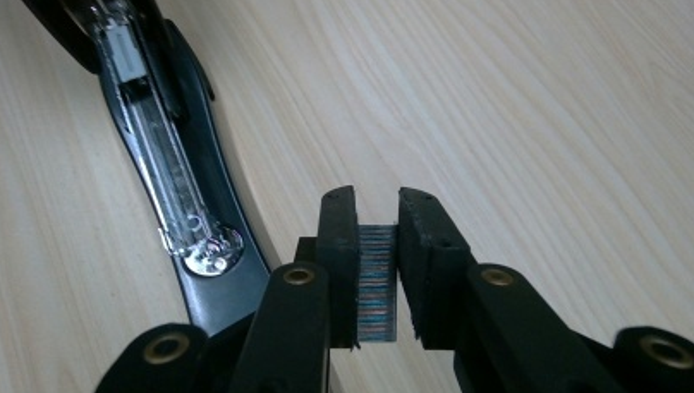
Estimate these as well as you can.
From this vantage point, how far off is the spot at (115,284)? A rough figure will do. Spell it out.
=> Eighteen centimetres
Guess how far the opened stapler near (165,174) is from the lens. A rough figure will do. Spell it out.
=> Seventeen centimetres
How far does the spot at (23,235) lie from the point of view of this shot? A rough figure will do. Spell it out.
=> Nineteen centimetres
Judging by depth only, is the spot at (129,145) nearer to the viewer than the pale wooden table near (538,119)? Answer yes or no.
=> Yes
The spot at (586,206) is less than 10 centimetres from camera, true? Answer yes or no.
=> No
